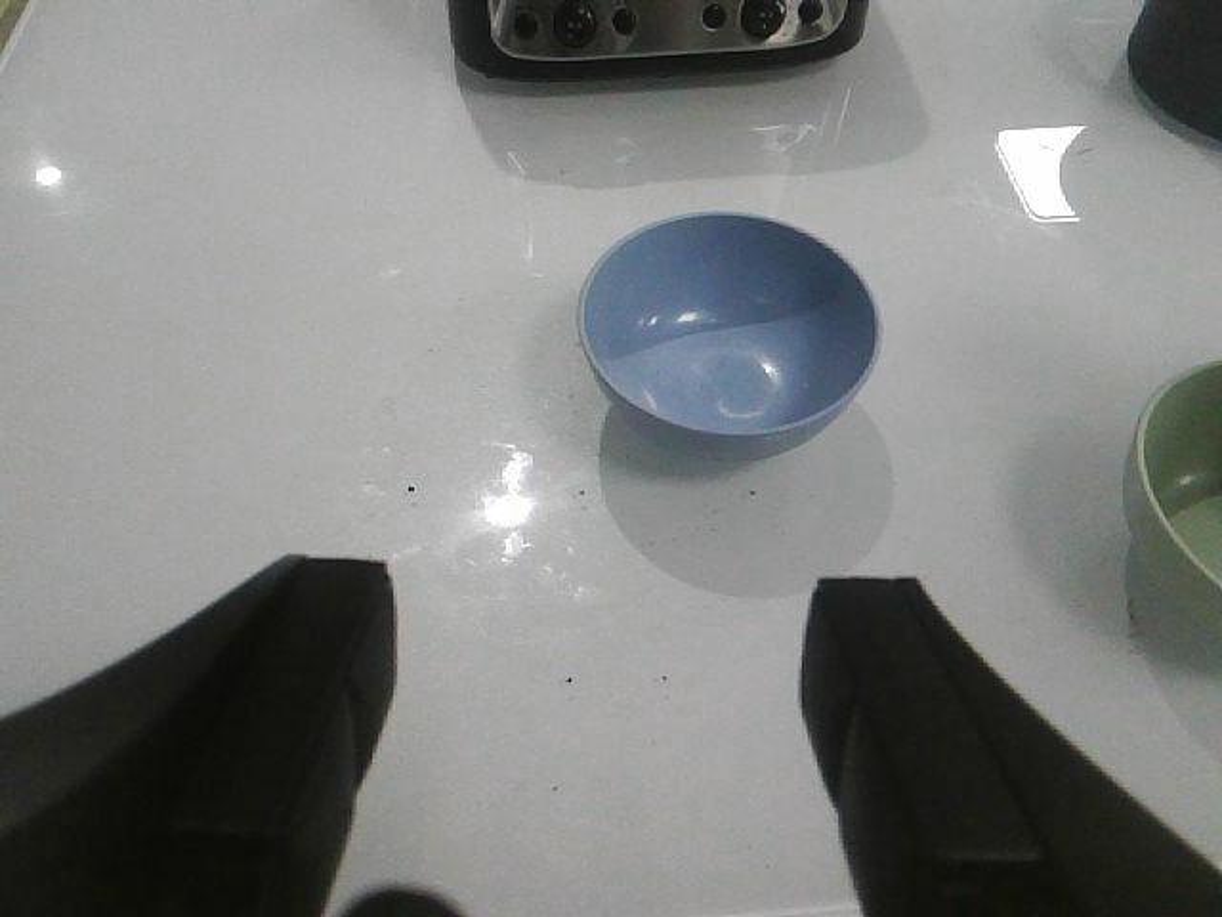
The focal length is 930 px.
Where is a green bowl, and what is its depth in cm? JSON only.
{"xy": [1173, 476], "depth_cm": 40.5}
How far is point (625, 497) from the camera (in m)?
0.427
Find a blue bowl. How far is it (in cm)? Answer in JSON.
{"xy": [728, 325], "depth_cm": 47.9}
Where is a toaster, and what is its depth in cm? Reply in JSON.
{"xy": [527, 39], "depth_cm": 58.2}
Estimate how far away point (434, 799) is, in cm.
35.0
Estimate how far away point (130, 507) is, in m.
0.427
